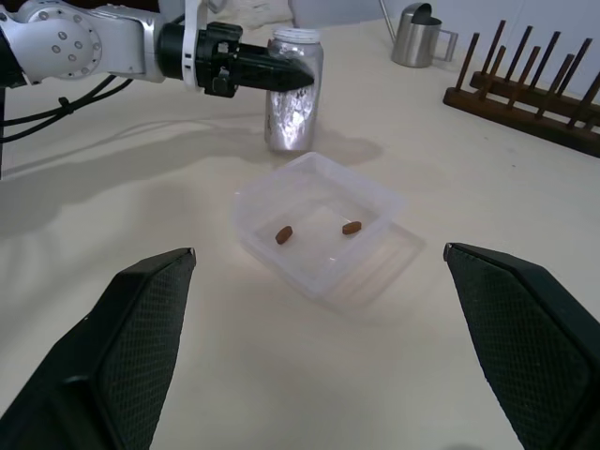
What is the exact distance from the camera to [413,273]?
0.28 meters

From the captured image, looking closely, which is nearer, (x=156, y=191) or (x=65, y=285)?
(x=65, y=285)

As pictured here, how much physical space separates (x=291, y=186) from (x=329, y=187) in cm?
3.6

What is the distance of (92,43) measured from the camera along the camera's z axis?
0.993 ft

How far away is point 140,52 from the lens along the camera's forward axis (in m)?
0.32

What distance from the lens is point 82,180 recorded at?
350 mm

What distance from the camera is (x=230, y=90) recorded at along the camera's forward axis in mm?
334

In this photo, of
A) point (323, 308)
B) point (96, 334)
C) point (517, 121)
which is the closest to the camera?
point (96, 334)

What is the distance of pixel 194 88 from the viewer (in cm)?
33.6

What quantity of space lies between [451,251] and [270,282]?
0.588 feet

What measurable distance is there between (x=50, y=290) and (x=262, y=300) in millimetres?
147

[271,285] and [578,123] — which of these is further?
[578,123]

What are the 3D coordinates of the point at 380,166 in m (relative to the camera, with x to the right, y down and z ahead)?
(0.088, -0.058, 0.390)

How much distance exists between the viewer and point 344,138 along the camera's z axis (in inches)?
16.91

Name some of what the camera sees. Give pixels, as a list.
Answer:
- clear box [319, 228]

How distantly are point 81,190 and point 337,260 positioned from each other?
0.796 ft

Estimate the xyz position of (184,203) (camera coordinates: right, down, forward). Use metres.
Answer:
(-0.099, -0.016, 0.331)

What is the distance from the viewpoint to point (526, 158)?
41.9 centimetres
